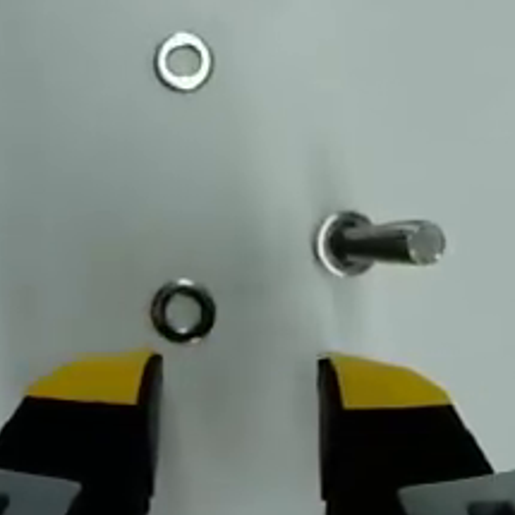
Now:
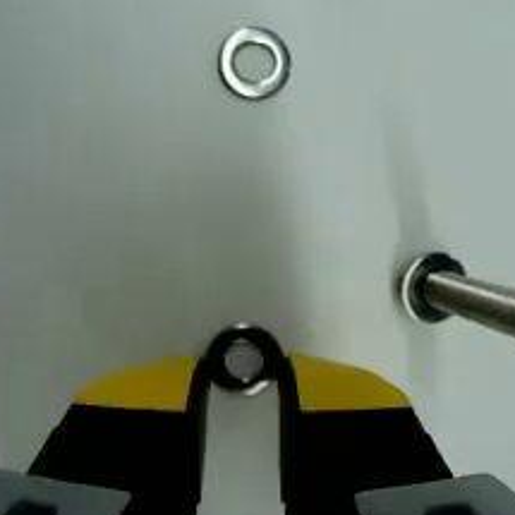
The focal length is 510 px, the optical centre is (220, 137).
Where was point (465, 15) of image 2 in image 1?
[372, 12]
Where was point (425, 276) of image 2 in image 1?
[339, 232]
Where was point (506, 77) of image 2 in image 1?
[413, 62]
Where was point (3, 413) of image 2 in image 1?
out of view
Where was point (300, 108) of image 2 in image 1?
[226, 97]
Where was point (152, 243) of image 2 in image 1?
[105, 211]
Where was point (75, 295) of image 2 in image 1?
[44, 257]
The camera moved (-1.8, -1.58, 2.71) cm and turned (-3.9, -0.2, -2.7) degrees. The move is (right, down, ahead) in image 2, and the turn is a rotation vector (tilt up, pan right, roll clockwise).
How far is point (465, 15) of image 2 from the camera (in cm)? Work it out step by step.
Same point in image 1: (372, 12)
Lens distortion: too large to triangulate
Depth by eye ~ 13.7 cm
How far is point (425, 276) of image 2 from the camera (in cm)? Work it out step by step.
Same point in image 1: (339, 232)
Lens distortion: too large to triangulate
Depth by eye ~ 12.0 cm
